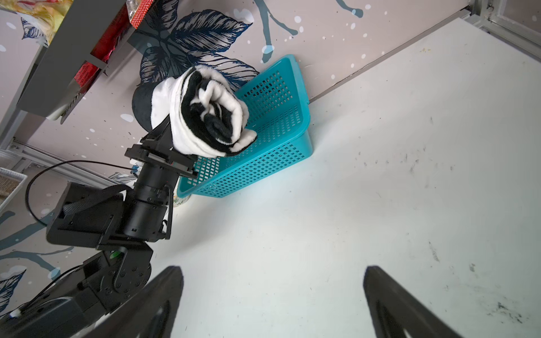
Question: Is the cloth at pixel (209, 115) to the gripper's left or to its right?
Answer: left

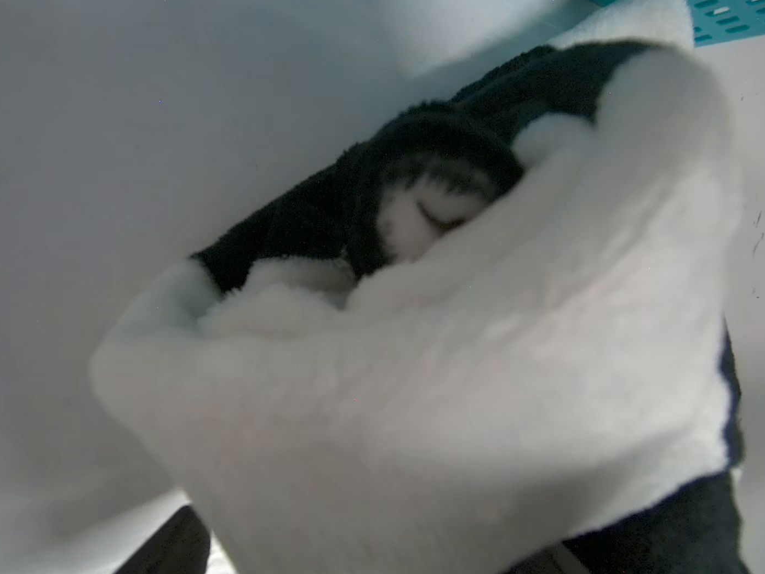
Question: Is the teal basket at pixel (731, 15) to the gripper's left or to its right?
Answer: right

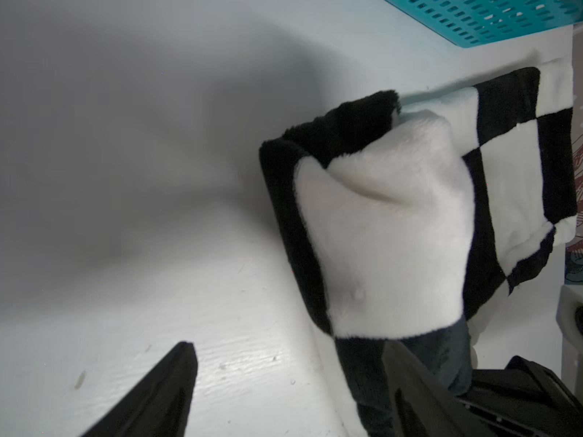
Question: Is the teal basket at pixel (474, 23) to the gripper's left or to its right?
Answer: right

